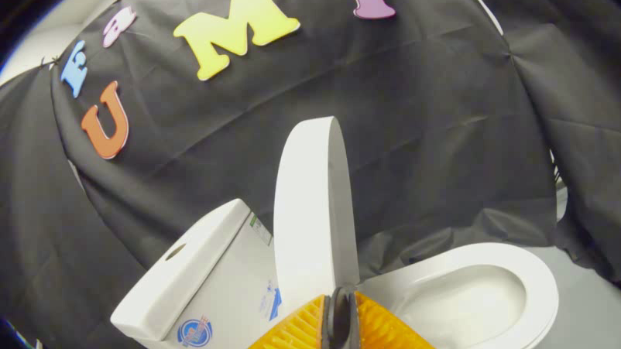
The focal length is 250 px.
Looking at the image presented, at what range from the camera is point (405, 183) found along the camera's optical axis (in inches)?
36.64

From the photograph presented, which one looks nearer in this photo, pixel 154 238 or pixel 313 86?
pixel 313 86

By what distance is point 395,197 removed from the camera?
95.5 cm

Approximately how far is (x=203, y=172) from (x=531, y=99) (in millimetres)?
1275

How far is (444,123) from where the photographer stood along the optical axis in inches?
32.29

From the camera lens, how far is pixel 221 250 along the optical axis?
0.349m

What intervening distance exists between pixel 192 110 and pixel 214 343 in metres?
0.843

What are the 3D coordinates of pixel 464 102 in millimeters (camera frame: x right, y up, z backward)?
(556, 327, -766)

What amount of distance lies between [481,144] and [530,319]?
795 millimetres

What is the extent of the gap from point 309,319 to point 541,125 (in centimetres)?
103.6

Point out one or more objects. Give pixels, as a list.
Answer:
- lid [311,210]

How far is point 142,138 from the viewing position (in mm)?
853

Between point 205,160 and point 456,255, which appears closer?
point 456,255

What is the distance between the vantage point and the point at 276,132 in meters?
0.865

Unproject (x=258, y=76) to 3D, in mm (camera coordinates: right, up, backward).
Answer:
(-185, 385, -777)

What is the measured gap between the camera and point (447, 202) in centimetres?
92.2

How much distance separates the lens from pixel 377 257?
1.039 m
